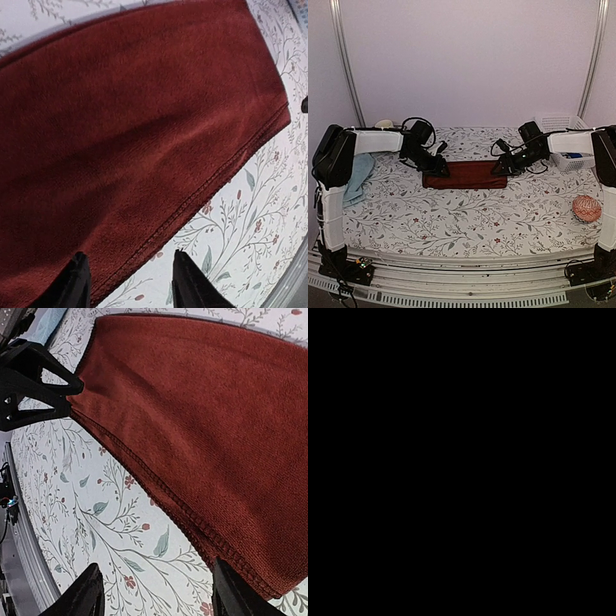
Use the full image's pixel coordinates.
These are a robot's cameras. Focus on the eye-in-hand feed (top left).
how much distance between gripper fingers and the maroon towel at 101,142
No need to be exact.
6 cm
